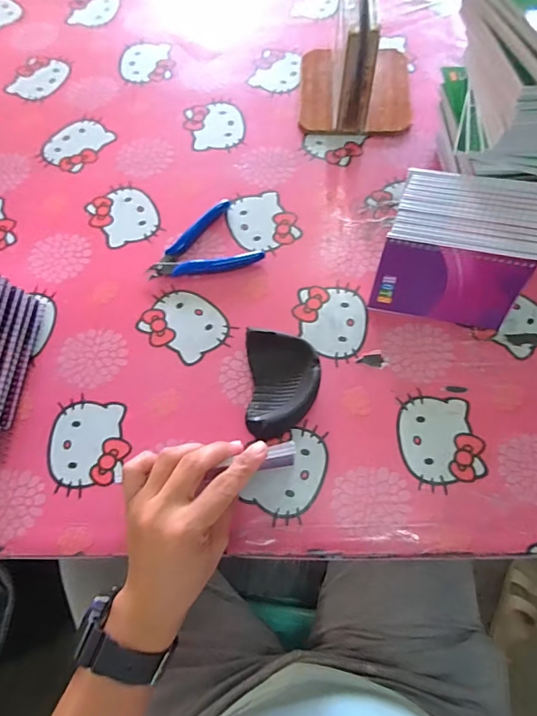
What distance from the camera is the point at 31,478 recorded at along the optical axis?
0.386m

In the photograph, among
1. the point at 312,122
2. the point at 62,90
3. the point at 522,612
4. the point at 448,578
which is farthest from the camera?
the point at 522,612

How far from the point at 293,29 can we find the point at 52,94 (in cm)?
33.8

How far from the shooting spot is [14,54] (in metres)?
0.609

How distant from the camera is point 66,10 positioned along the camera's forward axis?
0.648 metres

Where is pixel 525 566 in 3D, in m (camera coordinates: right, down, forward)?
(0.652, 0.529, 1.058)

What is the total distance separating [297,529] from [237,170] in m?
0.402

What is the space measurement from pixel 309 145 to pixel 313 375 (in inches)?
11.90

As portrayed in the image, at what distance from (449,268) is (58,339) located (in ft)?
1.265

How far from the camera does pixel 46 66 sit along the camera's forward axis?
23.39 inches

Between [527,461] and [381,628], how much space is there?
0.706ft

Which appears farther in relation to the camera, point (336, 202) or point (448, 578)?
point (336, 202)

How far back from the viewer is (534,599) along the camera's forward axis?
1019mm

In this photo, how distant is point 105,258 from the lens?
474mm

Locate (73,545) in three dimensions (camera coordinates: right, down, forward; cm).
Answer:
(-16.5, 15.9, 36.0)

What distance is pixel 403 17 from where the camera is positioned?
0.611 meters

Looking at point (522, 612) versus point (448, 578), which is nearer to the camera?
point (448, 578)

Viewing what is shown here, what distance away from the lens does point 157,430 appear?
1.315 ft

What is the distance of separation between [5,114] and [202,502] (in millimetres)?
579

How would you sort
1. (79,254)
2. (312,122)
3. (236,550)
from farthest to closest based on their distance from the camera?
1. (312,122)
2. (79,254)
3. (236,550)

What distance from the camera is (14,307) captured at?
15.90 inches

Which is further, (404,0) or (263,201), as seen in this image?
(404,0)

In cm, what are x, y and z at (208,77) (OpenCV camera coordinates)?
(-7.9, -36.8, 57.9)
